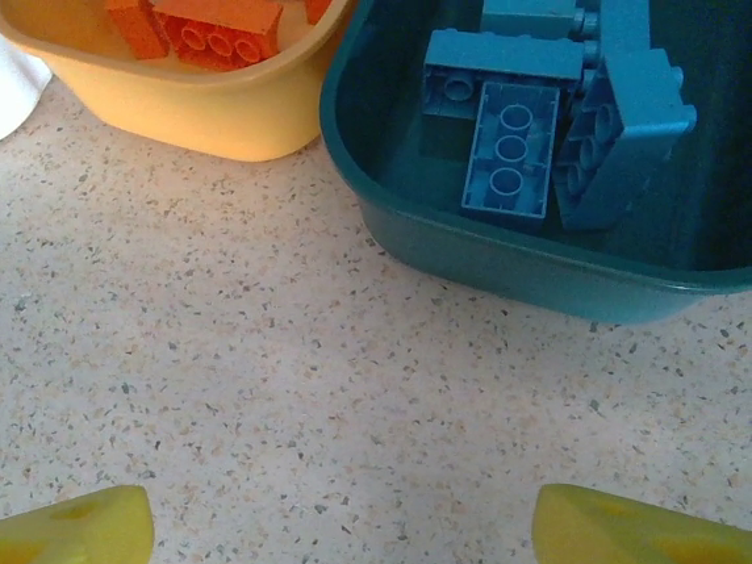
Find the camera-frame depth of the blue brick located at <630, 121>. Somewhere near 0.158 m.
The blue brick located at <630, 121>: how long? About 0.063 m, I think.
